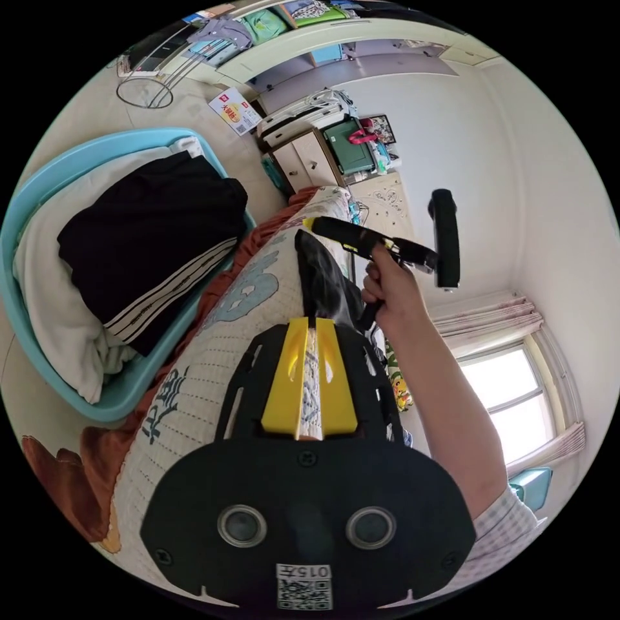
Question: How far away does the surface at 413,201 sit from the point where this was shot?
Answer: Somewhere near 170.1 centimeters.

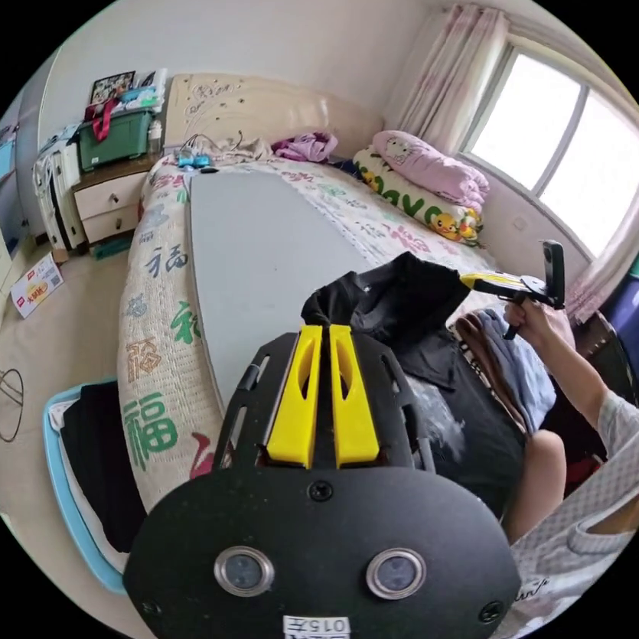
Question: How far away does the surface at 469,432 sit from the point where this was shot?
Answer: Somewhere near 34.7 centimeters.

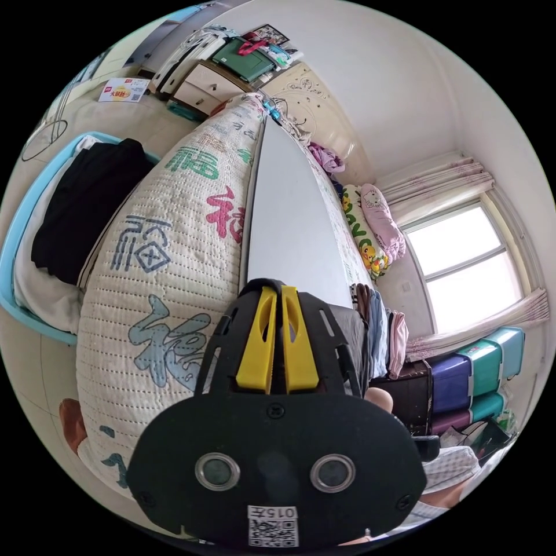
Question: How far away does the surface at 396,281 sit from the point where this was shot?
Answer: Somewhere near 176.4 centimeters.

